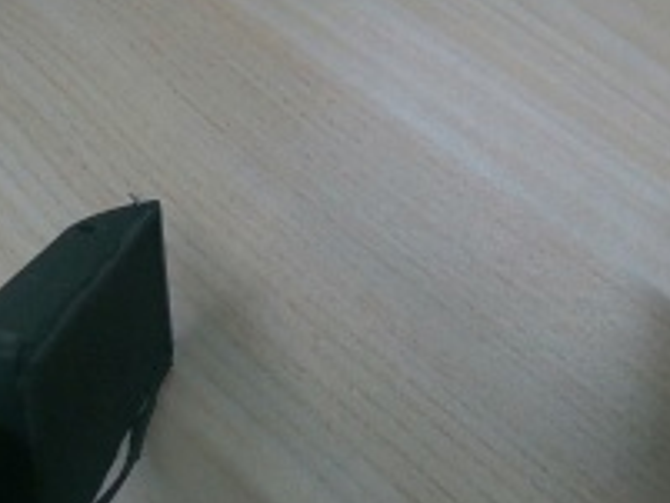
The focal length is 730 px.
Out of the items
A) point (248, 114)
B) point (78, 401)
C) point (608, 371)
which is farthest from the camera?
point (248, 114)

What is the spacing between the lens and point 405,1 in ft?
0.43

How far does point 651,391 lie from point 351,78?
0.228ft

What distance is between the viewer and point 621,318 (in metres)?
0.10

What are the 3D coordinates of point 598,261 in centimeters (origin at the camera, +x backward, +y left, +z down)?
(-10.8, -4.0, 0.1)

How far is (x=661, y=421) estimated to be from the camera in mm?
98

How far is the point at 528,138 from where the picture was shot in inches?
4.65

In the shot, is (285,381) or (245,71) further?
(245,71)

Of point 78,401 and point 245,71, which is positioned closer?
point 78,401

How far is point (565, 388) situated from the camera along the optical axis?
0.330 ft

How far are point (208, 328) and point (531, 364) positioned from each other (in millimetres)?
46

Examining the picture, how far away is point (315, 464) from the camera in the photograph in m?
0.10

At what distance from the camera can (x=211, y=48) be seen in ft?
0.43

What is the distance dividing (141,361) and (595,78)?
0.09 metres

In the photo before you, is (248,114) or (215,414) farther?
(248,114)

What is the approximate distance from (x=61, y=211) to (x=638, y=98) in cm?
9.8

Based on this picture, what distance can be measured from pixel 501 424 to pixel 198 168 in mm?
62

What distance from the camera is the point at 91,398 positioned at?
71mm

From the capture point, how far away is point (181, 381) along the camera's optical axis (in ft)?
0.34

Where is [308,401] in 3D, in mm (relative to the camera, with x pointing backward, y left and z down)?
(-102, 3, 20)

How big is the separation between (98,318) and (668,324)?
0.08m

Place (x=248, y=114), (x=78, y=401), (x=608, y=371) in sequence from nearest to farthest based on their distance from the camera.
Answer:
(x=78, y=401)
(x=608, y=371)
(x=248, y=114)

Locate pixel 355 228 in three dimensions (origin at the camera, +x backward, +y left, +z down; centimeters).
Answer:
(-11.3, -0.3, -0.4)
